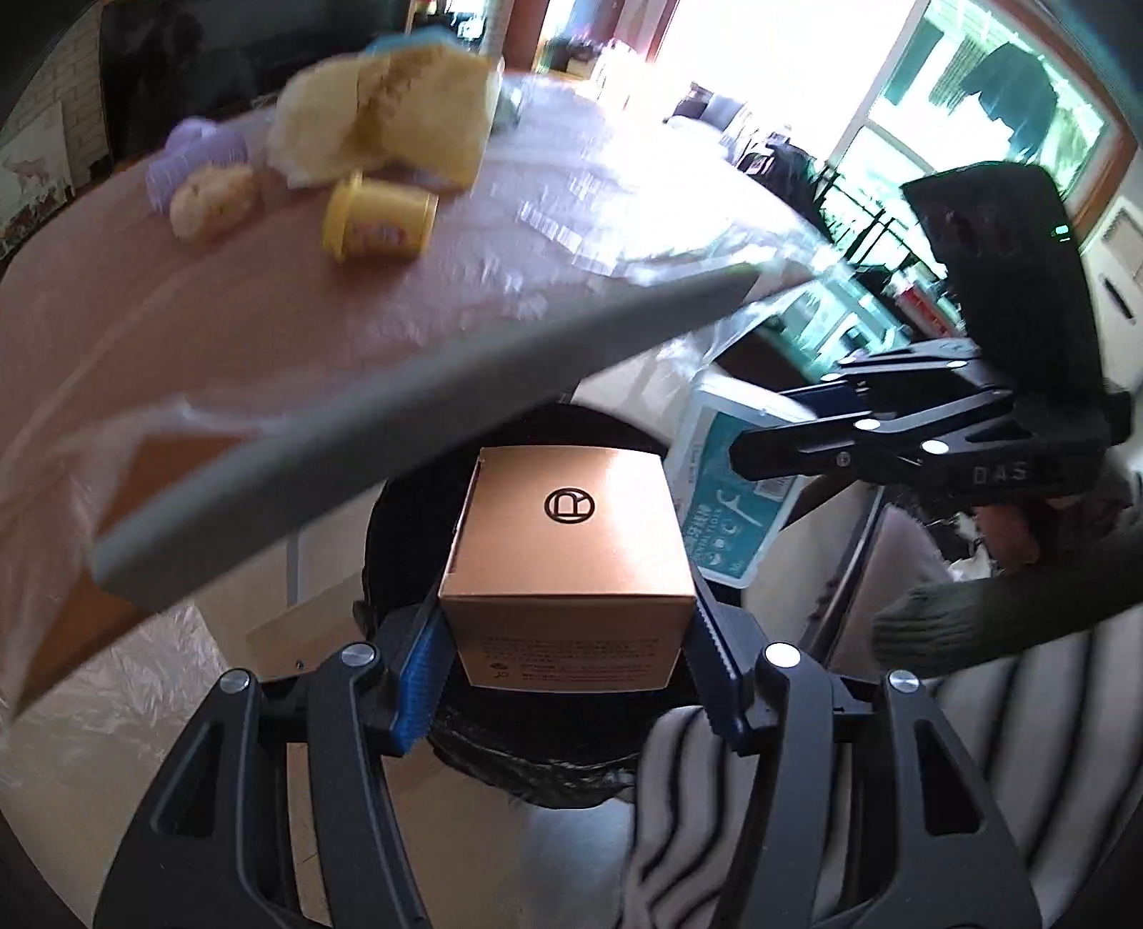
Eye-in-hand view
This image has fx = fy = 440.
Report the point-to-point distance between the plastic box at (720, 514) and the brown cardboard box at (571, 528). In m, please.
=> The brown cardboard box at (571, 528) lies at a distance from the plastic box at (720, 514) of about 0.094 m.
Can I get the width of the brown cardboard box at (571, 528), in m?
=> For the brown cardboard box at (571, 528), the width is 0.056 m.
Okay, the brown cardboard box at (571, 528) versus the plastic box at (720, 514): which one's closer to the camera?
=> Of the brown cardboard box at (571, 528) and the plastic box at (720, 514), the shallower in depth is the brown cardboard box.
